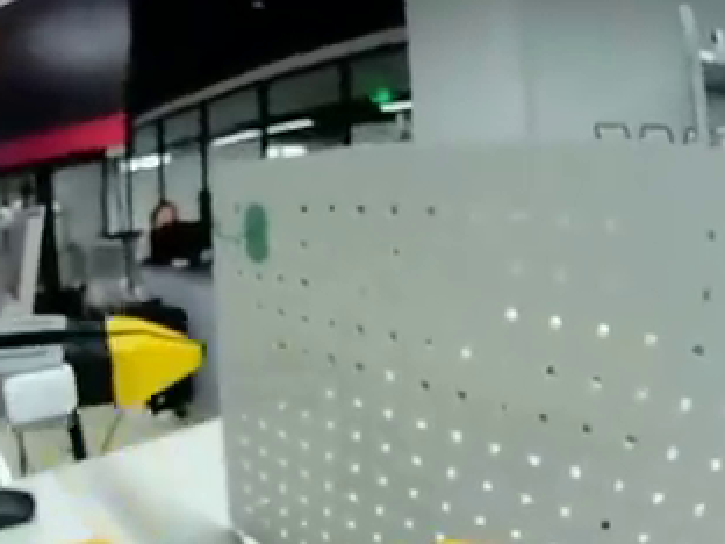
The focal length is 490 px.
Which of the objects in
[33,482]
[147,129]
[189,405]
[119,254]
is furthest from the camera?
[147,129]

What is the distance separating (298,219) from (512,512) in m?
0.238

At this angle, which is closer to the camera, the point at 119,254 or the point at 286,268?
the point at 286,268

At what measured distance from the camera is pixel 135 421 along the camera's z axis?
237.6cm

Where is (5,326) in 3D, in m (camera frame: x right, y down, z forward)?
(-0.173, 0.024, 0.193)

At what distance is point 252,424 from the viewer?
1.327ft

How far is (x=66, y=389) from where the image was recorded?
167 mm

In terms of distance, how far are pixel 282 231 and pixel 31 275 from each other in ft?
1.901

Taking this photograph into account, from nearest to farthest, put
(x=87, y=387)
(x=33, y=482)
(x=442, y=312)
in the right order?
(x=87, y=387) < (x=442, y=312) < (x=33, y=482)

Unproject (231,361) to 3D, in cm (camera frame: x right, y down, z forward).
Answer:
(-11.4, 7.8, 41.5)

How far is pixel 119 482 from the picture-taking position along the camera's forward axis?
52.0cm

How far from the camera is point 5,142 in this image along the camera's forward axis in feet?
2.020

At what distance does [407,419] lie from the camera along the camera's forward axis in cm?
29.9

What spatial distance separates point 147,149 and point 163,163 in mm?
354

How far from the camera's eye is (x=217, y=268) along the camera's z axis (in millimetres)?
411

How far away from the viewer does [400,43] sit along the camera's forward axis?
3638 millimetres

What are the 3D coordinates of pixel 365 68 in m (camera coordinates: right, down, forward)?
(0.084, -1.741, 3.976)

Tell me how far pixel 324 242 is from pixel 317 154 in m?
0.060

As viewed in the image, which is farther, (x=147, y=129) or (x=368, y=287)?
(x=147, y=129)

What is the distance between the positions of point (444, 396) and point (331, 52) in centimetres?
431.0

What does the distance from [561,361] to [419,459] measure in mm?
116

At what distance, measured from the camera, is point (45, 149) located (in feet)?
2.007

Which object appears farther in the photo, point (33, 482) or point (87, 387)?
point (33, 482)
